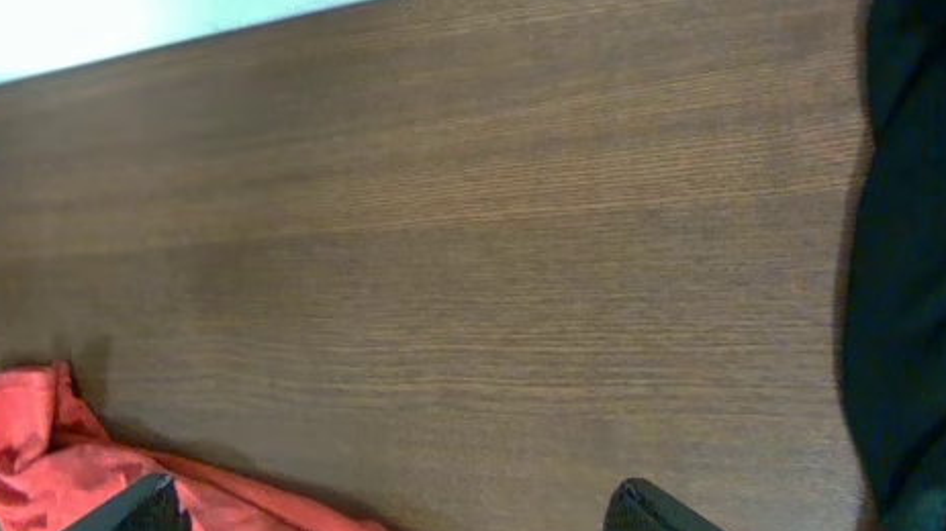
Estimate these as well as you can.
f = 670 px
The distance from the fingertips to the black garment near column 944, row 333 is 29.6 centimeters.
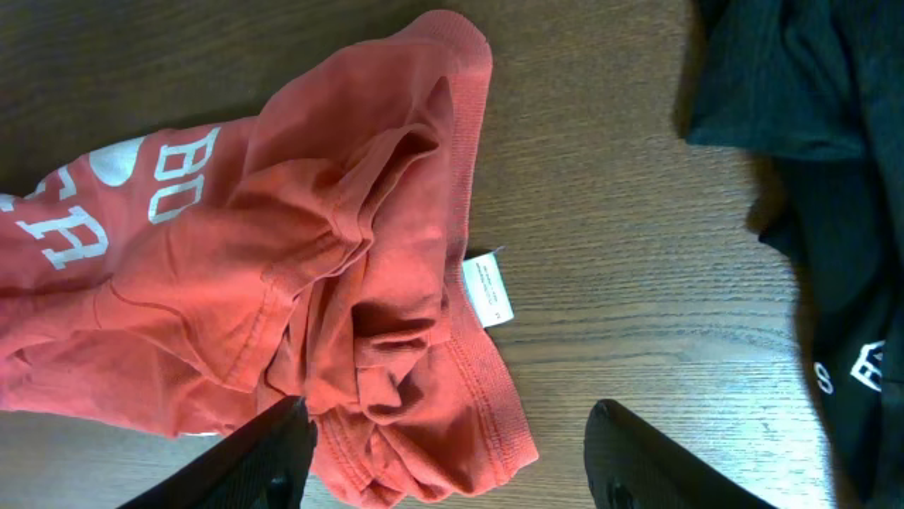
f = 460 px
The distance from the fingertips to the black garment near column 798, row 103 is 15.5 centimeters.
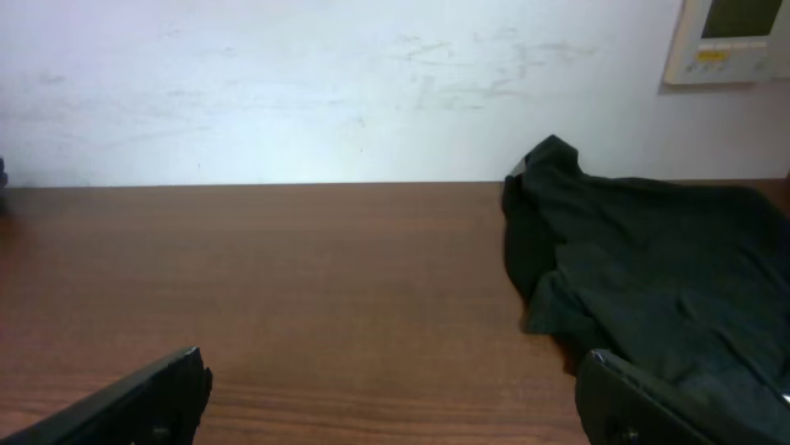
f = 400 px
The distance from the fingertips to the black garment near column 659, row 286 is 33.1 centimeters.
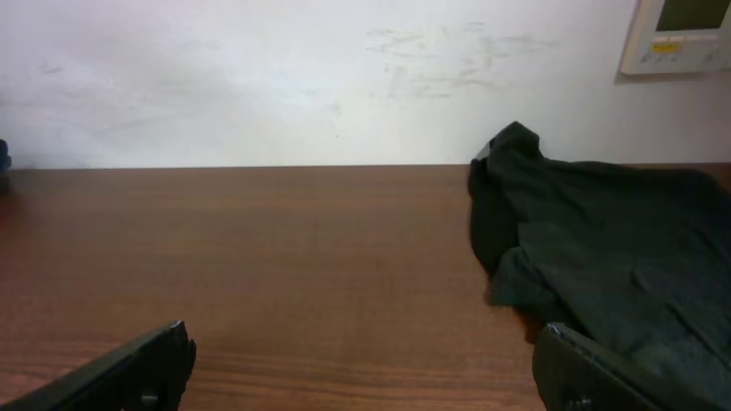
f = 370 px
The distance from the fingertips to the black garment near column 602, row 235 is 38.0 centimeters.
